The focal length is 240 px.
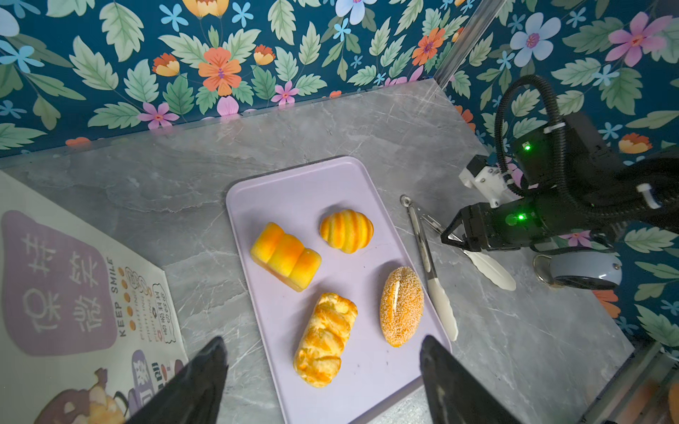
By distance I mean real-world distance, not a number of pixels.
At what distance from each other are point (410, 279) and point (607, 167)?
24.2cm

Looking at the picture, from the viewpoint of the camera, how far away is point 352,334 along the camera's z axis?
0.36 metres

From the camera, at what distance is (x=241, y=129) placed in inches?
18.60

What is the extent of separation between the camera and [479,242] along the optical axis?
35.3 cm

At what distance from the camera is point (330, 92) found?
0.56 meters

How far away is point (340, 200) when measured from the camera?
1.480 feet

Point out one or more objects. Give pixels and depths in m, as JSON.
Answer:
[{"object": "ridged bun", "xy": [347, 230], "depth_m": 0.384}, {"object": "blocky loaf", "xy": [285, 257], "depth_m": 0.314}, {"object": "braided roll", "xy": [325, 339], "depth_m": 0.311}, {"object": "seeded roll", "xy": [401, 306], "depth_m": 0.349}]

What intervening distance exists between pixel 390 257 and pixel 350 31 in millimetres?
416

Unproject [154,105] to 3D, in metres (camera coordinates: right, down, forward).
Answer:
(-0.302, -0.178, 0.412)

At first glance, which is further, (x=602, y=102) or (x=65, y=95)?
(x=602, y=102)

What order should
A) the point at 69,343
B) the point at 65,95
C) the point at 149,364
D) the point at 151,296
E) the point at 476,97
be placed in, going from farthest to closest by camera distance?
1. the point at 476,97
2. the point at 65,95
3. the point at 151,296
4. the point at 149,364
5. the point at 69,343

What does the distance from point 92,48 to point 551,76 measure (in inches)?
32.14

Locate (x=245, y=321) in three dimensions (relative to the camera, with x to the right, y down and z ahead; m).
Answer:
(-0.118, 0.144, 0.337)

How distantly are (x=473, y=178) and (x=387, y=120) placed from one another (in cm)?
26.8

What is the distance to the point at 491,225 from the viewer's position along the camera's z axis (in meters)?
0.34

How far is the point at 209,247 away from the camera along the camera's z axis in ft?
1.21

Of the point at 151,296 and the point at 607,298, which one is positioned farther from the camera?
the point at 607,298

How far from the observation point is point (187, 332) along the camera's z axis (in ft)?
1.04
